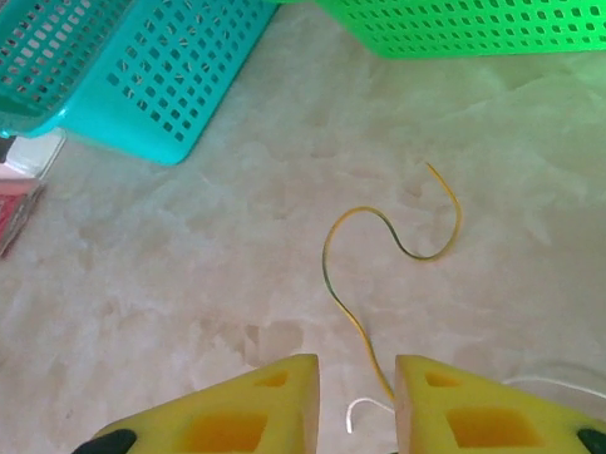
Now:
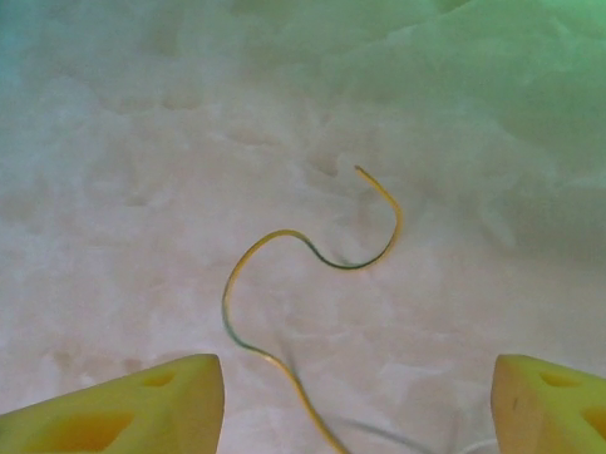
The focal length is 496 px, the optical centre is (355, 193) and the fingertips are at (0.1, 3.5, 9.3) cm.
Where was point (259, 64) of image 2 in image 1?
[378, 128]
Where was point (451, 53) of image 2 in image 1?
[511, 115]
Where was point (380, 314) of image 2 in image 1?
[440, 294]
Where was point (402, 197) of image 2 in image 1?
[466, 210]
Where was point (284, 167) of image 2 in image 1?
[385, 192]
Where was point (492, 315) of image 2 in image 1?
[528, 296]
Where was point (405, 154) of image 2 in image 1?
[472, 182]
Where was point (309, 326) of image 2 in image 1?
[385, 303]
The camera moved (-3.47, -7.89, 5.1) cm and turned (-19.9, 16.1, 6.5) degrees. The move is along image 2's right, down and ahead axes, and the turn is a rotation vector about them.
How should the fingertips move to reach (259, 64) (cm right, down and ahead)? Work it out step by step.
In image 1: (378, 128)
Lens distortion: small
Corrected for the turn = (378, 128) rotated by (19.9, -16.1, -6.5) degrees = (210, -64)
Parallax in y = -64 - 64 = -128 px
Pixels from centre = -64 - 193 = -257 px
Depth = (focal length · move down - pixels from centre · move ahead) / parallax = (496 · (-7.89) - (-257) · 5.1) / (-128) = (-3913.44 - (-1310.7)) / (-128) = -2602.74 / (-128) = 20.3 cm
Right of the camera = (x - centre x) · depth / focal length = (259 - 355) · 20.3 / 496 = -3.9 cm
Down from the camera = (y - centre y) · depth / focal length = (64 - 193) · 20.3 / 496 = -5.3 cm
From the fingertips = (right, down, depth) - fingertips = (-3.9, -5.3, 20.3) - (0.1, 3.5, 9.3) = (-4.0, -8.8, 11.0) cm
Between the fingers? no
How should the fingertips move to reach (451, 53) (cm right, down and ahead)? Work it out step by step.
In image 1: (511, 115)
Lens distortion: small
Corrected for the turn = (511, 115) rotated by (19.9, -16.1, -6.5) degrees = (355, -83)
Parallax in y = -83 - 53 = -136 px
Pixels from centre = -83 - 193 = -276 px
Depth = (focal length · move down - pixels from centre · move ahead) / parallax = (496 · (-7.89) - (-276) · 5.1) / (-136) = (-3913.44 - (-1407.6)) / (-136) = -2505.84 / (-136) = 18.4 cm
Right of the camera = (x - centre x) · depth / focal length = (451 - 355) · 18.4 / 496 = 3.6 cm
Down from the camera = (y - centre y) · depth / focal length = (53 - 193) · 18.4 / 496 = -5.2 cm
From the fingertips = (right, down, depth) - fingertips = (3.6, -5.2, 18.4) - (0.1, 3.5, 9.3) = (3.5, -8.7, 9.1) cm
Between the fingers? no
